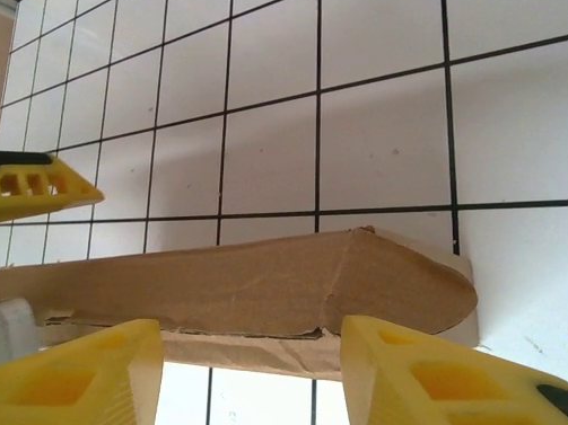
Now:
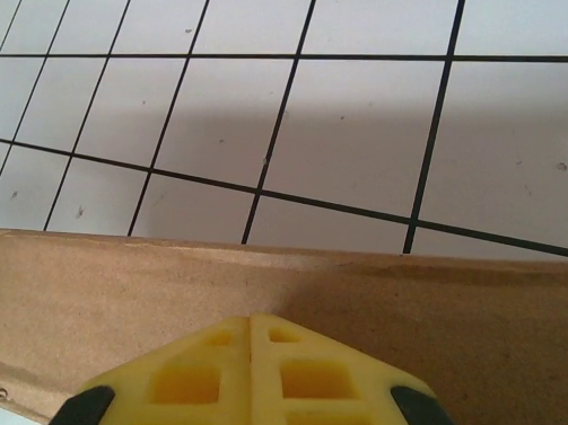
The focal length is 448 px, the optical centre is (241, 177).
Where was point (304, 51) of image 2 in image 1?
[229, 107]
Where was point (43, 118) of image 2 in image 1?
hidden
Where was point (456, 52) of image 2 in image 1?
[322, 86]
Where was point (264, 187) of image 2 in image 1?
[222, 213]
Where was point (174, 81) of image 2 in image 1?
[149, 150]
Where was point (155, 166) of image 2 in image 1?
[149, 215]
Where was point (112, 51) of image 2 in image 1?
[102, 136]
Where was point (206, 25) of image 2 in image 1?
[161, 102]
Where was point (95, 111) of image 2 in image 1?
[100, 185]
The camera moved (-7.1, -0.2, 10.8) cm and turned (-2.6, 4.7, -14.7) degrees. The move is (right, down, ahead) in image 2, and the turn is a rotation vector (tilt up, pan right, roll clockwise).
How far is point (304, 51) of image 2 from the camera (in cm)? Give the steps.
In image 1: (229, 107)
Lens distortion: small
Corrected for the turn = (229, 107) rotated by (2.6, -4.7, 14.7) degrees = (213, 80)
Disparity in x = 213 - 304 = -91 px
Pixels from centre = 213 - 241 = -28 px
Depth = (focal length * move right - pixels from centre * move ahead) / disparity = (448 * (-7.1) - (-28) * 10.8) / (-91) = (-3180.8 - (-302.4)) / (-91) = -2878.4 / (-91) = 31.6 cm
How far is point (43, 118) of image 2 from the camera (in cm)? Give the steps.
In image 1: hidden, so can't triangulate
Depth ≈ 44.3 cm
